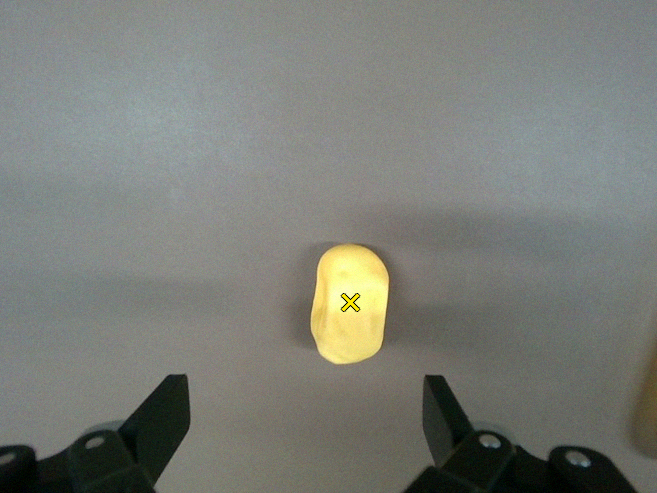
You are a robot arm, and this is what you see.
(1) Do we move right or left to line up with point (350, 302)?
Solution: right
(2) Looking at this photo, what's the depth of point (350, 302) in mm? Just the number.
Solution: 290
